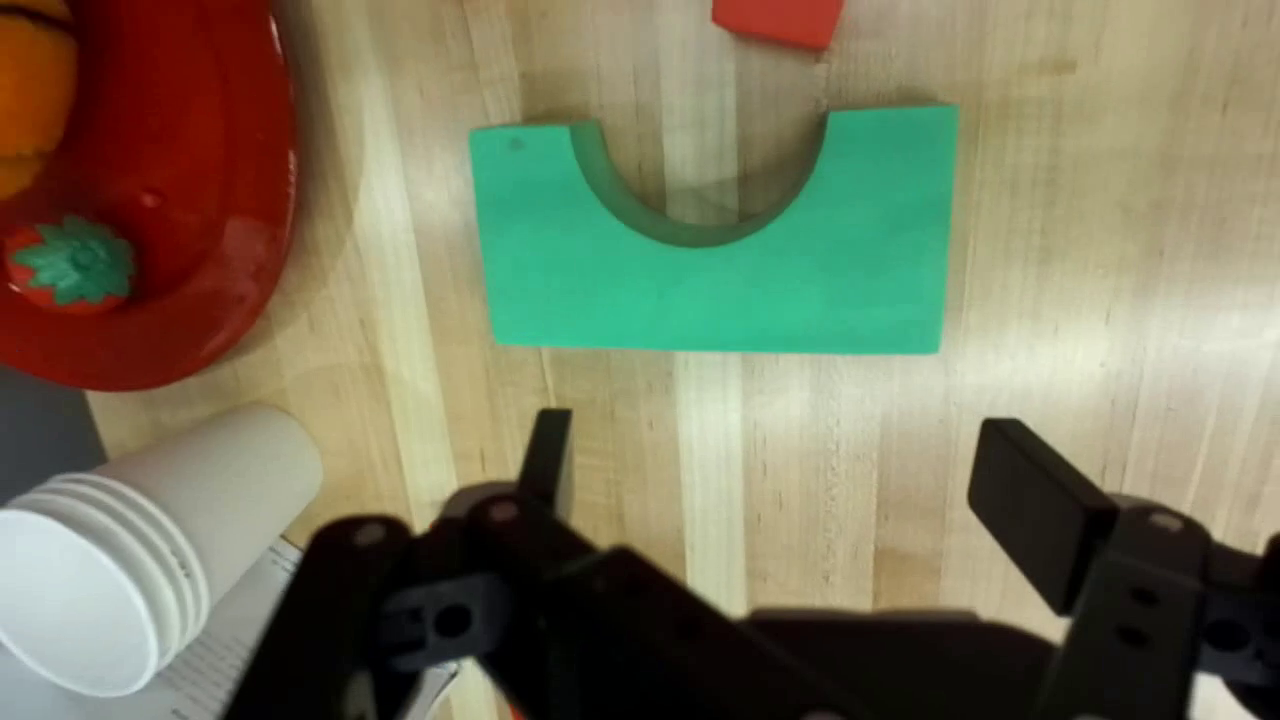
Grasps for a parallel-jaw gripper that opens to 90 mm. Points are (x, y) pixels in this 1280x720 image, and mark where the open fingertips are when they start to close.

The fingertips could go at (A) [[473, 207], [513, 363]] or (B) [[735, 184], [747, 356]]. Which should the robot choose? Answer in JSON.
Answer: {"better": "B", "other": "slips"}

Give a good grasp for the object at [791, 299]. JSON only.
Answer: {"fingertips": [[693, 362], [699, 177]]}

